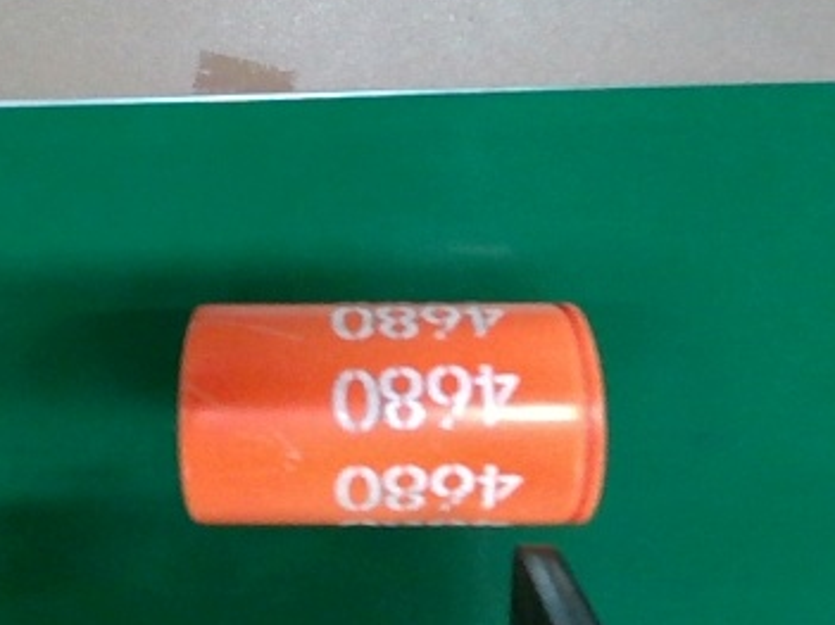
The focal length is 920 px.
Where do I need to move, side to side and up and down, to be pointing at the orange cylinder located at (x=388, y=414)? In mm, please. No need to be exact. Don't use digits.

right: twenty-four millimetres, up: twenty-eight millimetres

